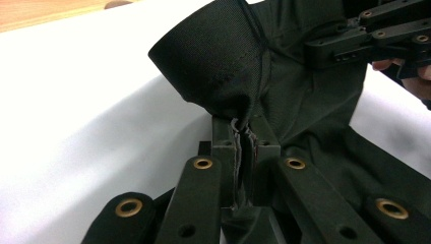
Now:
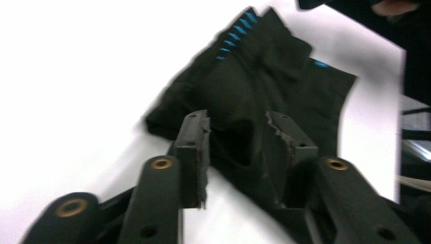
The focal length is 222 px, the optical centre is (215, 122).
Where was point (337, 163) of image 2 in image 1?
on the gripper
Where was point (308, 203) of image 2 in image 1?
on the gripper
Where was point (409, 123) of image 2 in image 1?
out of view
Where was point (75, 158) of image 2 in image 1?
out of view
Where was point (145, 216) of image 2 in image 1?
on the gripper
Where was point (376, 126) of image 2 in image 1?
out of view
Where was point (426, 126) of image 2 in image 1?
out of view
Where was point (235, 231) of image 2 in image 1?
out of view
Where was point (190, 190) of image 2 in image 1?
on the gripper
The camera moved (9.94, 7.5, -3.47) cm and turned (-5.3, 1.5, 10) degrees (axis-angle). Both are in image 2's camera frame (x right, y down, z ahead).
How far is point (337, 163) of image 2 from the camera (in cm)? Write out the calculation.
In image 1: it moves with the camera, so can't triangulate
Depth ≈ 7.0 cm
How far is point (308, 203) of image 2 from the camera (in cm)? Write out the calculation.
In image 1: it moves with the camera, so can't triangulate
Depth ≈ 7.4 cm
